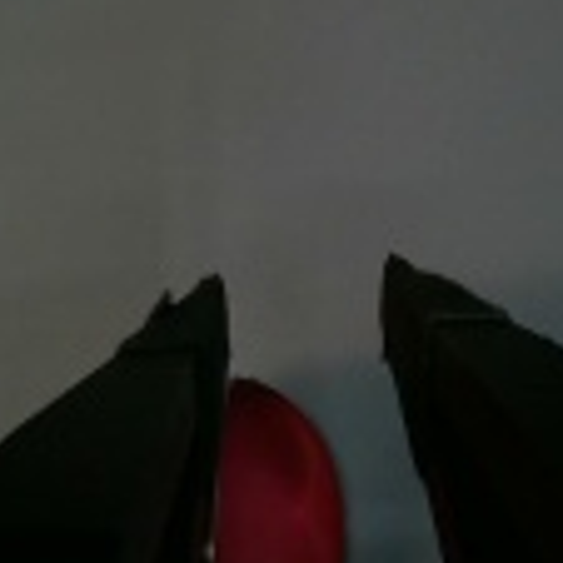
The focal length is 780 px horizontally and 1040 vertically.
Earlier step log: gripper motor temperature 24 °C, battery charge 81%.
Input: What distance is the point near column 226, row 32 from the camera at? Give it in centimeters. Digits only.
Output: 23.6
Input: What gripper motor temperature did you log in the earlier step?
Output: The gripper motor temperature was 24 °C.
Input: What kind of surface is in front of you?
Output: A plain, dimly lit greyish surface
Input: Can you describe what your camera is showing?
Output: Two dark gripper fingers reach in from the bottom over a plain, dim grey surface, with a smooth red object with a rounded end next to the left finger.
